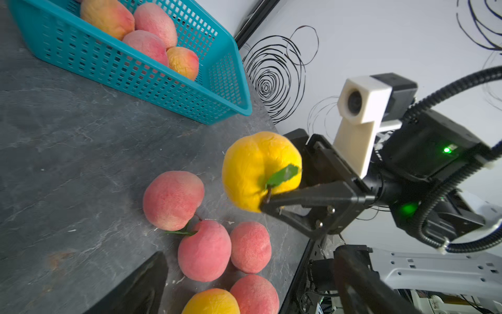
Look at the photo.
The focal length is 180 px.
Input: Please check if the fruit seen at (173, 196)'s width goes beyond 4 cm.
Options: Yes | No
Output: Yes
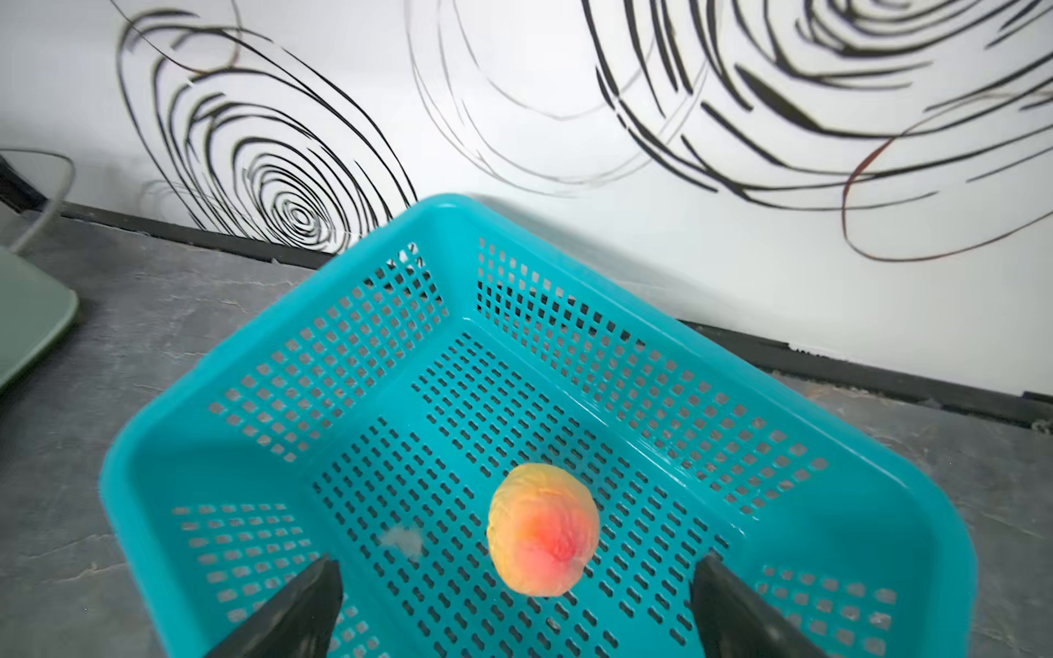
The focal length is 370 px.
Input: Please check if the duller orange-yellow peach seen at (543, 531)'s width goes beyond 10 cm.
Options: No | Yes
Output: No
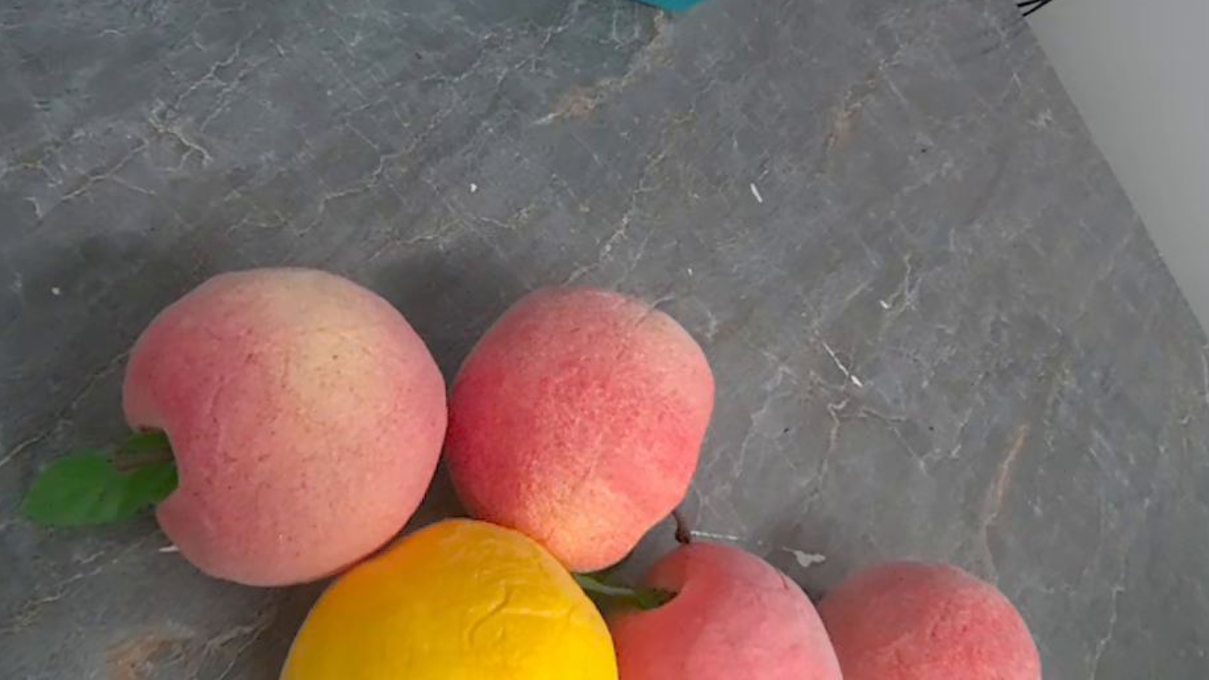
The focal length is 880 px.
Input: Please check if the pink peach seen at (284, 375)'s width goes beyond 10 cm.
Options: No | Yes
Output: No
